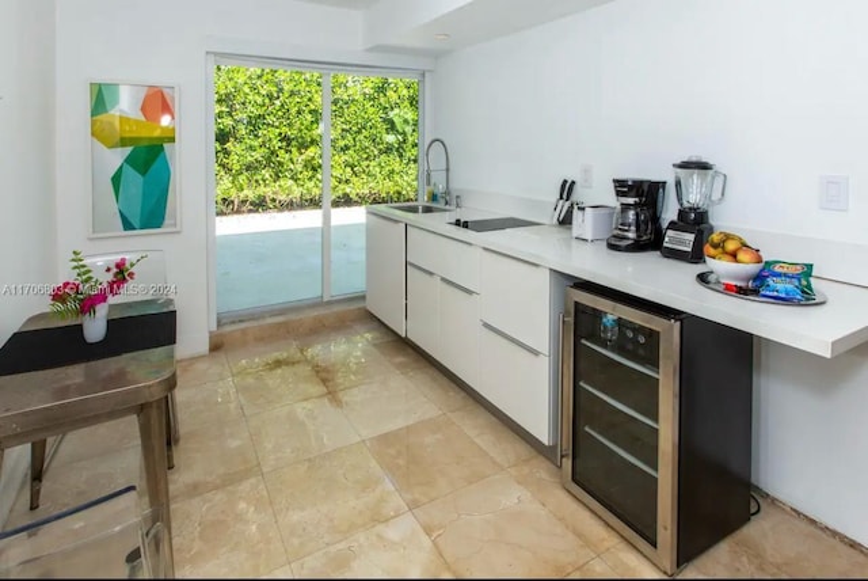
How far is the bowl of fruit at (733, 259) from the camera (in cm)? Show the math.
Edges: (706, 241), (755, 277)
Real size ≈ 19.5 cm
Size in pixels = sqrt((755 - 706)^2 + (277 - 241)^2) = 61 px
Focal length ≈ 530 px
Distance from the camera = focal length * real size / size in pixels = 530 * 19.5 / 61 = 169.4 cm
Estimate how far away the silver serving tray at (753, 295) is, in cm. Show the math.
Edges: (695, 280), (826, 302)
Real size ≈ 40.8 cm
Size in pixels = sqrt((826 - 695)^2 + (302 - 280)^2) = 133 px
Distance from the camera = focal length * real size / size in pixels = 530 * 40.8 / 133 = 162.6 cm
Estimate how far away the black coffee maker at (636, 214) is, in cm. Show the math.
Edges: (636, 178), (636, 251)
Real size ≈ 31.7 cm
Size in pixels = 251 - 178 = 73 px
Distance from the camera = focal length * real size / size in pixels = 530 * 31.7 / 73 = 230.2 cm
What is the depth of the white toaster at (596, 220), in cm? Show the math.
Edges: (571, 222), (614, 222)
Real size ≈ 20.3 cm
Size in pixels = 614 - 571 = 43 px
Distance from the camera = focal length * real size / size in pixels = 530 * 20.3 / 43 = 250.2 cm
